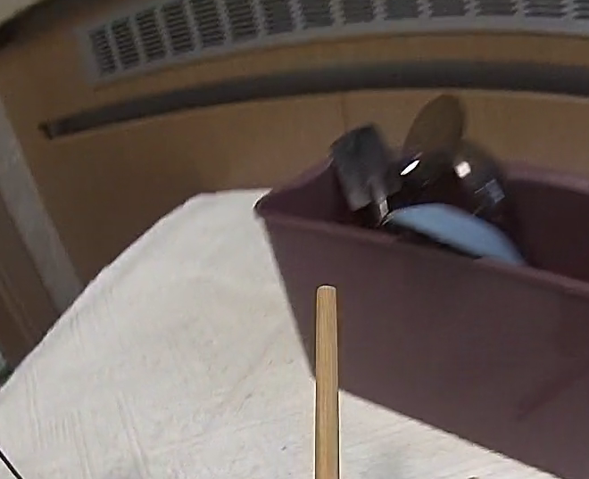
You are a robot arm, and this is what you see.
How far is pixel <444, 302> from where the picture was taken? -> Approximately 20.6 centimetres
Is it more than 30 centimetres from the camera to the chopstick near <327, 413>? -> No
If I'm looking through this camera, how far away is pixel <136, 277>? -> Approximately 45.5 centimetres
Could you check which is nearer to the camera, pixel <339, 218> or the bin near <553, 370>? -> The bin near <553, 370>
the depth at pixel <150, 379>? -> Approximately 33.6 centimetres
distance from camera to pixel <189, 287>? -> Approximately 42.5 centimetres
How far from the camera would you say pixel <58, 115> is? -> Approximately 67.2 centimetres
